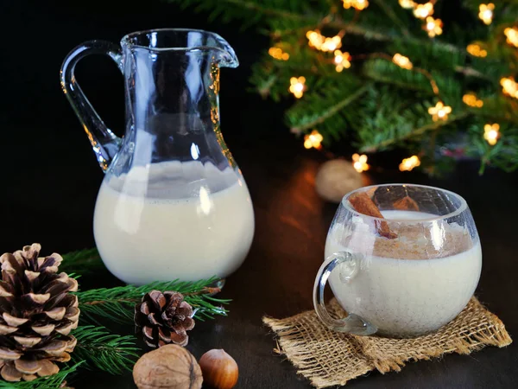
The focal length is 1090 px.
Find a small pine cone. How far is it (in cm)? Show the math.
Position in the image: (164, 318)
Edge pixels: (137, 304), (187, 330)
Size in the image = √((187 − 137)² + (330 − 304)²) = 56 px
True size ≈ 3.5 cm
Distance from the camera = focal length × true size / size in the image = 1090 × 3.5 / 56 = 68.1 cm
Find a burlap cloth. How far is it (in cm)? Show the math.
Position in the image: (378, 351)
Edge pixels: (278, 351), (508, 334)
Size in the image = √((508 − 278)² + (351 − 334)²) = 231 px
True size ≈ 14.5 cm
Distance from the camera = focal length × true size / size in the image = 1090 × 14.5 / 231 = 68.4 cm
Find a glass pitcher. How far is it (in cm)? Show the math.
Position in the image: (166, 160)
Edge pixels: (150, 30), (181, 279)
Size in the image = √((181 − 150)² + (279 − 30)²) = 251 px
True size ≈ 17.0 cm
Distance from the camera = focal length × true size / size in the image = 1090 × 17.0 / 251 = 73.8 cm
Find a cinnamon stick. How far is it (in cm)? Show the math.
Position in the image: (372, 211)
Edge pixels: (354, 194), (394, 238)
Size in the image = √((394 − 354)² + (238 − 194)²) = 59 px
True size ≈ 3.9 cm
Distance from the camera = focal length × true size / size in the image = 1090 × 3.9 / 59 = 72.1 cm
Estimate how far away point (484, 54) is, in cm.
99.2
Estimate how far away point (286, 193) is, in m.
0.991
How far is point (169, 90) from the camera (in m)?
0.728
